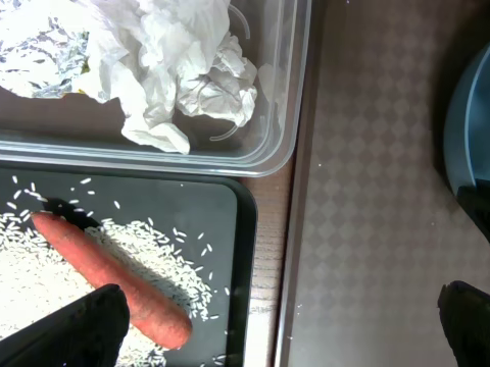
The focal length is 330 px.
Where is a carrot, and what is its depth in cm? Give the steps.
Pixel: (159, 317)
Edges: (31, 220), (187, 340)
Size in the image = sqrt((187 - 31)**2 + (340 - 220)**2) = 197 px
Physical size ~ 13.1 cm
Distance from the camera = focal length * physical size / size in the image = 330 * 13.1 / 197 = 21.9 cm
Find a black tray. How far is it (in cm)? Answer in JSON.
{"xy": [200, 204], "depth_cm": 24.8}
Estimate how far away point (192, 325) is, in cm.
25.8
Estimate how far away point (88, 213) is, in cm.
23.3
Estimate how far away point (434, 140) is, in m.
0.282
